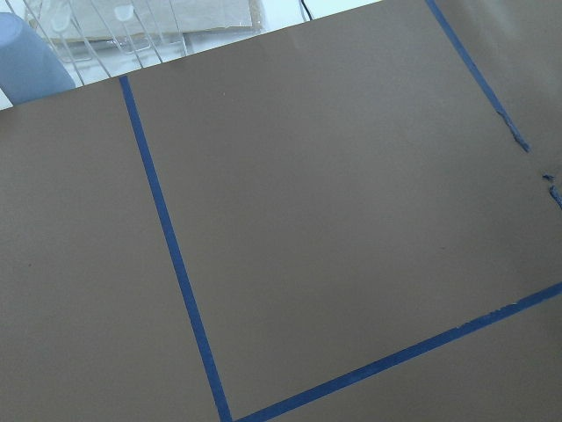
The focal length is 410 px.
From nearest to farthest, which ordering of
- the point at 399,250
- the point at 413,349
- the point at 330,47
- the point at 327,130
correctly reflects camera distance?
the point at 413,349
the point at 399,250
the point at 327,130
the point at 330,47

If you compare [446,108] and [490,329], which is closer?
[490,329]

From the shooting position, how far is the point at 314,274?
16.19 inches

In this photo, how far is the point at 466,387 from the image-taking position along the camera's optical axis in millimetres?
380

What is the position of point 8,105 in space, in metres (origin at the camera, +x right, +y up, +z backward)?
(-0.341, 0.134, -0.508)

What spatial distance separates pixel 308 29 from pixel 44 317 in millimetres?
439

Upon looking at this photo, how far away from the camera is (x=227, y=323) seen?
0.394 m

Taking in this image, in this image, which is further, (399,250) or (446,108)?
(446,108)

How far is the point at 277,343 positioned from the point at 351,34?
37.9cm

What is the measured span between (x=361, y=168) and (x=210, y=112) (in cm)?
18.4

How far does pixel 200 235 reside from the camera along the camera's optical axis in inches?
16.62

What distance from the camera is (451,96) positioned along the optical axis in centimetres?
48.5

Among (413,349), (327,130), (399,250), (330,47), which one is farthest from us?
(330,47)

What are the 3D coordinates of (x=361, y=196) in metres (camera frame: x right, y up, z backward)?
(0.086, 0.018, -0.440)

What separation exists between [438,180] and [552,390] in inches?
9.00

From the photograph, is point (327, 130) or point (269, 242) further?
point (327, 130)

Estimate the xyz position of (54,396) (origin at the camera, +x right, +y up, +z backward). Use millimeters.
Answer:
(-206, -166, -369)

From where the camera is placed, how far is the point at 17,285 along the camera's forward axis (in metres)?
0.401

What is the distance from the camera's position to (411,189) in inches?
17.49

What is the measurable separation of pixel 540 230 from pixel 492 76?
7.75 inches

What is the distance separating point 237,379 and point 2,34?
1.386 ft

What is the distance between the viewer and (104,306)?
39.6 centimetres

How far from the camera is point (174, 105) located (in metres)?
0.472
